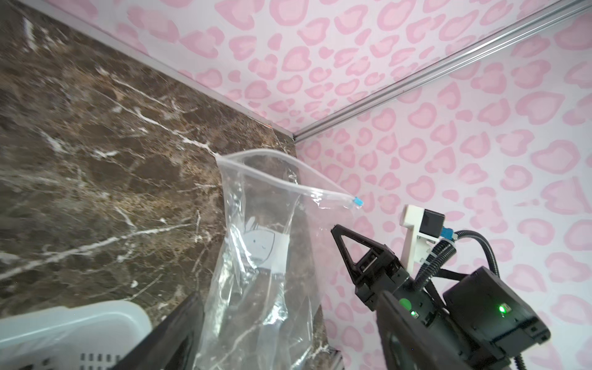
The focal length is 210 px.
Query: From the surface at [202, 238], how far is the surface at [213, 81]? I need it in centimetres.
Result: Approximately 34.4 cm.
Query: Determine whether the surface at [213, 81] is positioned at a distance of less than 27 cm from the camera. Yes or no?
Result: no
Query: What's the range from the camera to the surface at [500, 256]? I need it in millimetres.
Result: It's about 511 mm away.
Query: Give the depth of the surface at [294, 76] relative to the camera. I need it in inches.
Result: Estimated at 21.1 in.
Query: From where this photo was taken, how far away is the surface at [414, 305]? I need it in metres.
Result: 0.262 m or so.
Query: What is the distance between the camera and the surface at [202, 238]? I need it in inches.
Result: 15.2 in, roughly.
